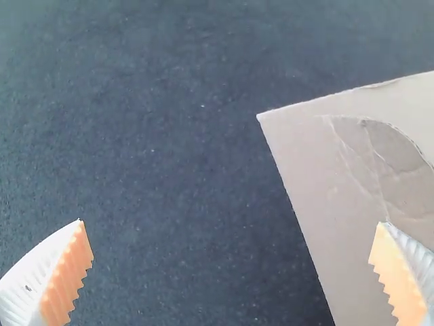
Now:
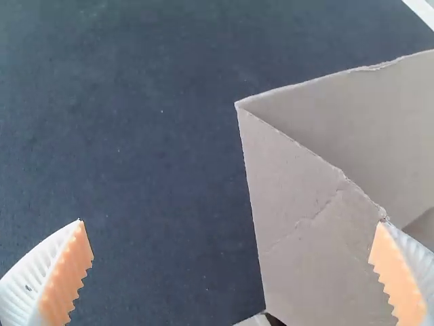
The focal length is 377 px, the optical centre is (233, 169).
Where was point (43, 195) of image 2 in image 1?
[61, 202]
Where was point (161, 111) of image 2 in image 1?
[203, 107]
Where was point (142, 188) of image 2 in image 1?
[181, 197]
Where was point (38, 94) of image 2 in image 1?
[56, 81]
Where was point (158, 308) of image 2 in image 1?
out of view
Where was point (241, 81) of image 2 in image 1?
[290, 78]
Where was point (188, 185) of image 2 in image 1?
[236, 195]
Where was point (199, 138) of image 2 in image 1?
[247, 140]
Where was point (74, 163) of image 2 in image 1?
[99, 164]
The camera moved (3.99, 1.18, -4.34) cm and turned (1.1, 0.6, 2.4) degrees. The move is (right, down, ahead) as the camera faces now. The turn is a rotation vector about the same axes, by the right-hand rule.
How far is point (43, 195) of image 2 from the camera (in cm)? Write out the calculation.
In image 1: (61, 202)
Lens distortion: too large to triangulate
Estimated depth: about 30.3 cm
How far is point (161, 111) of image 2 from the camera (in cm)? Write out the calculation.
In image 1: (203, 107)
Lens distortion: small
Corrected for the turn = (203, 107) rotated by (-1.1, -0.6, -2.4) degrees = (197, 116)
Parallax in x = 197 - 161 = 36 px
Pixels from centre = 197 - 233 = -36 px
Depth = (focal length * move right - pixels from centre * move ahead) / parallax = (377 * 3.99 - (-36) * (-4.34)) / 36 = (1504.23 - 156.24) / 36 = 1347.99 / 36 = 37.4 cm
